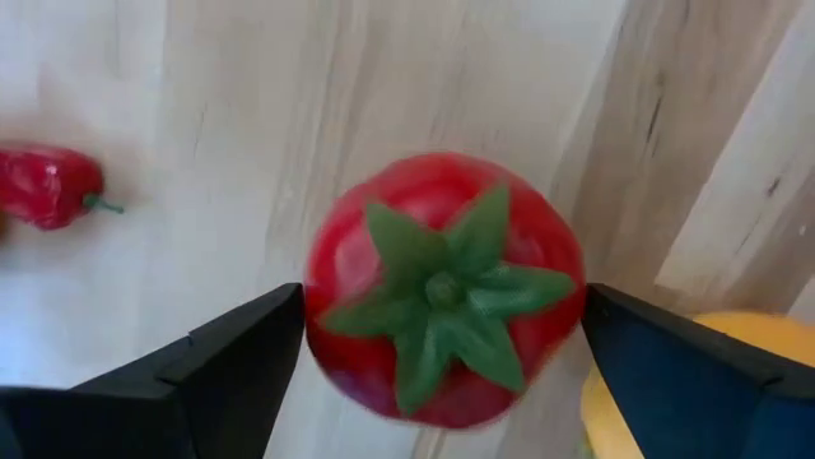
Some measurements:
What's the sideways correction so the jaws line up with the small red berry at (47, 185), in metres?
0.125 metres left
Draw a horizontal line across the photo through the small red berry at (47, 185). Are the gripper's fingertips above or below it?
below
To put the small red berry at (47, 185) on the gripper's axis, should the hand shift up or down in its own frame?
up
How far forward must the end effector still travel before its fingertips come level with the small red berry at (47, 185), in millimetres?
about 29 millimetres
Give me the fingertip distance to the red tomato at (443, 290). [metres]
about 0.037 metres
